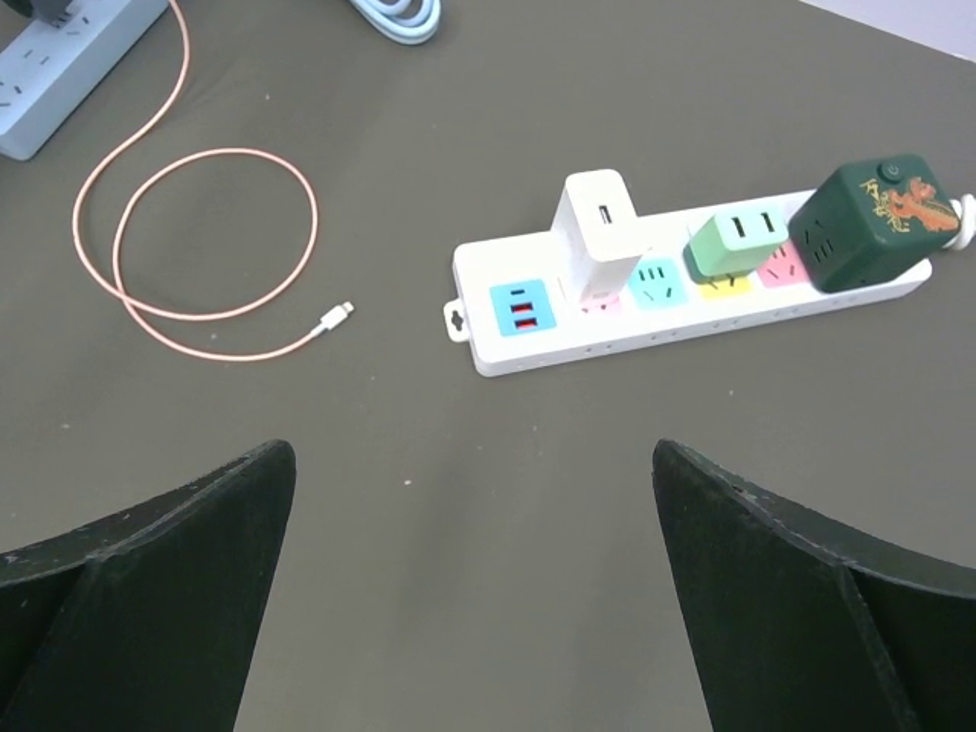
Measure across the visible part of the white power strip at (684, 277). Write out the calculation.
Actual size ≈ 8.1 cm
Edges: (672, 211), (696, 336)
Apparent size = sqrt((696 - 672)^2 + (336 - 211)^2) = 127 px
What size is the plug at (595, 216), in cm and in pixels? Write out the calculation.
Actual size ≈ 7.1 cm
Edges: (587, 172), (611, 298)
Apparent size = sqrt((611 - 587)^2 + (298 - 172)^2) = 128 px
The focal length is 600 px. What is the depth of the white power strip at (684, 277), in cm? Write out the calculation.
Depth = focal length * actual size / apparent size = 600 * 8.1 / 127 = 38.3 cm
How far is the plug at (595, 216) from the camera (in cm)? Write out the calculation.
Depth = focal length * actual size / apparent size = 600 * 7.1 / 128 = 33.3 cm
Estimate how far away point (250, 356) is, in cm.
35.6
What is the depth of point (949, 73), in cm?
48.8
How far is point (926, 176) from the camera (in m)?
0.332
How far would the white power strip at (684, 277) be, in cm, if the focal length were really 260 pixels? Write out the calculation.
Depth = focal length * actual size / apparent size = 260 * 8.1 / 127 = 16.6 cm
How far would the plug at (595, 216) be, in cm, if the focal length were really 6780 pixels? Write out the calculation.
Depth = focal length * actual size / apparent size = 6780 * 7.1 / 128 = 376.1 cm
